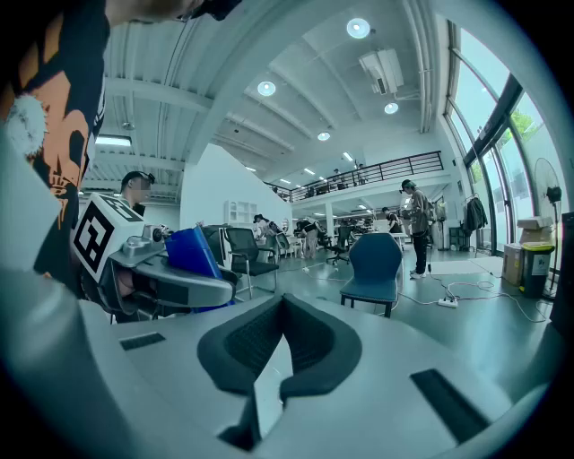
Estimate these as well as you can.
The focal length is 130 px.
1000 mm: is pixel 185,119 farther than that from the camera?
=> yes
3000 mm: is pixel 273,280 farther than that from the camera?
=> no
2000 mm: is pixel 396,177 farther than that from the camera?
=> yes
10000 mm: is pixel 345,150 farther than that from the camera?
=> no
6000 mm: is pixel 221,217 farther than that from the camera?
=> no
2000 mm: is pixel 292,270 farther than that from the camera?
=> yes
